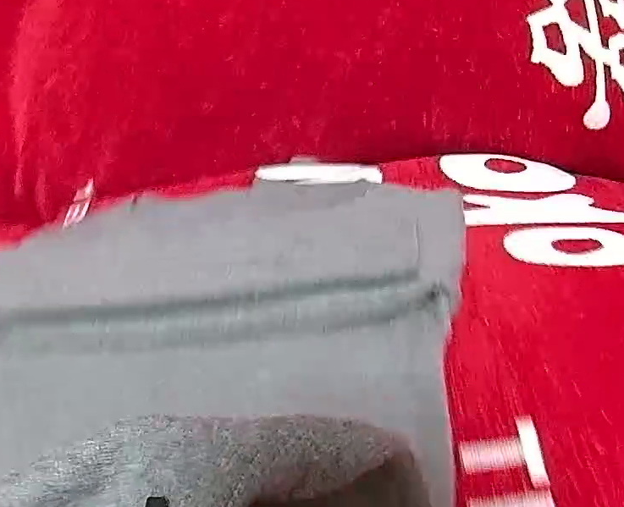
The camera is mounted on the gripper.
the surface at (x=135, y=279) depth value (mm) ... 368
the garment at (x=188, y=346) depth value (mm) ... 293
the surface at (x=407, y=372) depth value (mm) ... 252
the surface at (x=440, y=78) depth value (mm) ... 449
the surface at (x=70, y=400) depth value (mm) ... 270
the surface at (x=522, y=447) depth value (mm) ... 217
